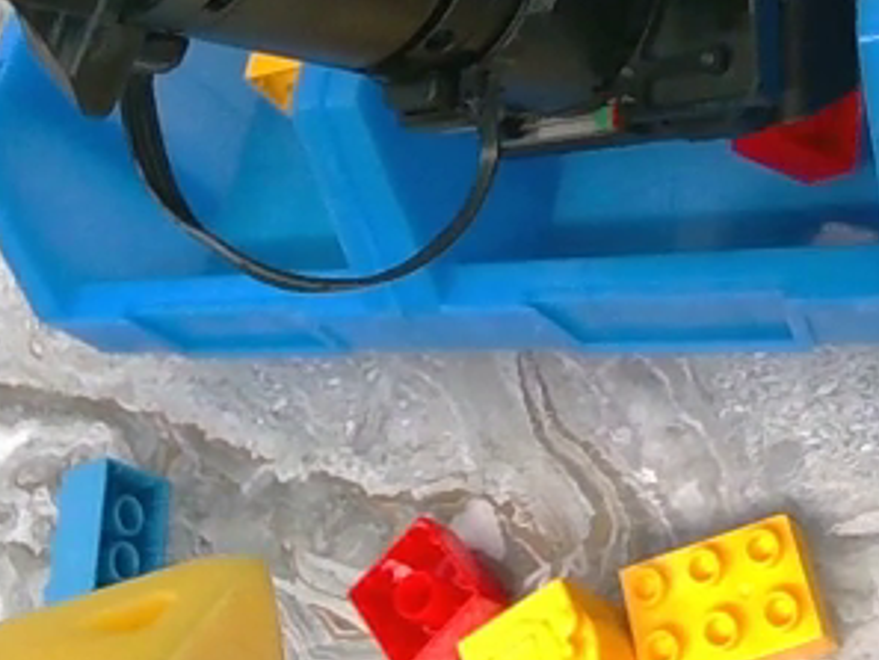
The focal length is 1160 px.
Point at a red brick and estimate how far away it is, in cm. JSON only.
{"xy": [418, 593], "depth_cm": 32.8}
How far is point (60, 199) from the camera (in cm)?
38.6
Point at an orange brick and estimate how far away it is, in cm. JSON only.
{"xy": [726, 602], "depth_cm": 29.1}
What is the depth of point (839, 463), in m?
0.32
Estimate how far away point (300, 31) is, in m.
0.19
